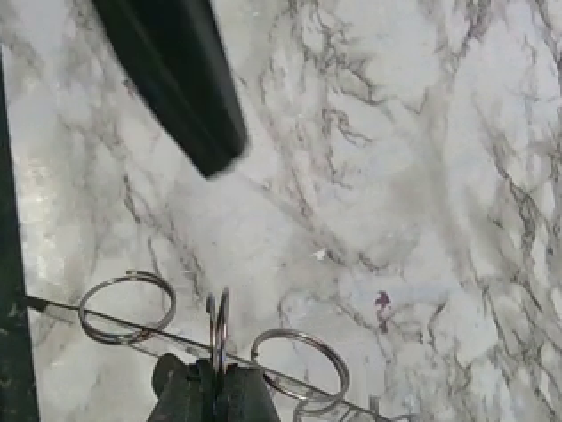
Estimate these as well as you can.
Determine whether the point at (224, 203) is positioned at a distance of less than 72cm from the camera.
yep
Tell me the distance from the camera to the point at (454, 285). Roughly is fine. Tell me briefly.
About 42cm from the camera.
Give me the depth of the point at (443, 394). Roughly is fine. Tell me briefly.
It's about 41cm away.
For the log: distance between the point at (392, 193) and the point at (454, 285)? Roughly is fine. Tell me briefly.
Around 7cm, point to point.
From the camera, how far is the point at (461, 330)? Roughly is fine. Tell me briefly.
Estimated at 42cm.
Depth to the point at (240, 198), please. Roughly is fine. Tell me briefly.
It's about 42cm away.
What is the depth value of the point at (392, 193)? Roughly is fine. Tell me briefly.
I'd estimate 43cm.
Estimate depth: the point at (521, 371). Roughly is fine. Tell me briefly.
41cm, roughly.
